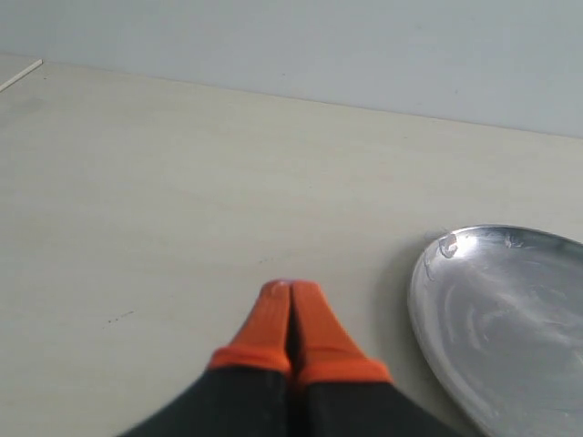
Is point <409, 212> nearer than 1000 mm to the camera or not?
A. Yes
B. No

A

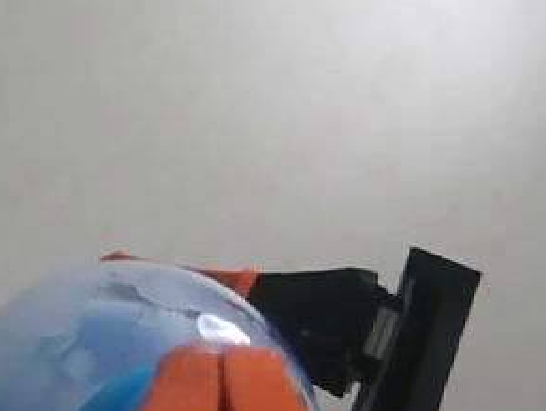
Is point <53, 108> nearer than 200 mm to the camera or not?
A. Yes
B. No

B

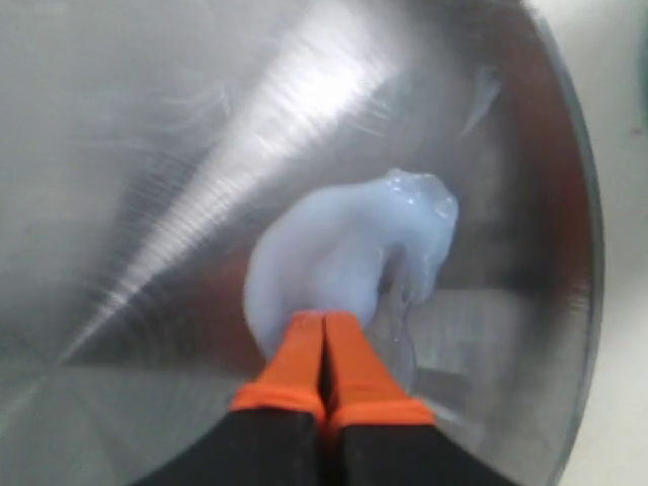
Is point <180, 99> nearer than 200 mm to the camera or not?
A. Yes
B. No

A

